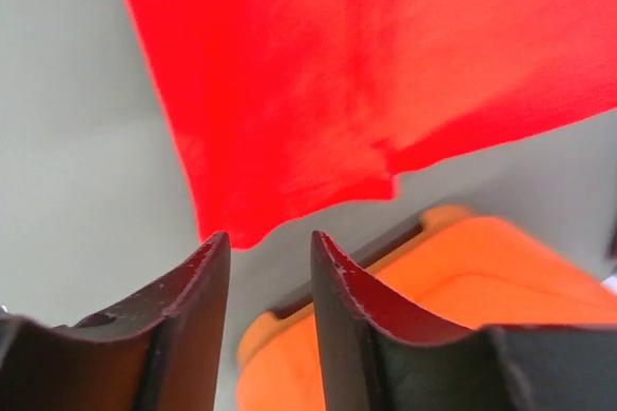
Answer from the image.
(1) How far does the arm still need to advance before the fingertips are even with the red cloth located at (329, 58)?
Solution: 102 millimetres
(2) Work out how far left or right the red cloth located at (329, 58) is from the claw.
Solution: Right: 30 millimetres
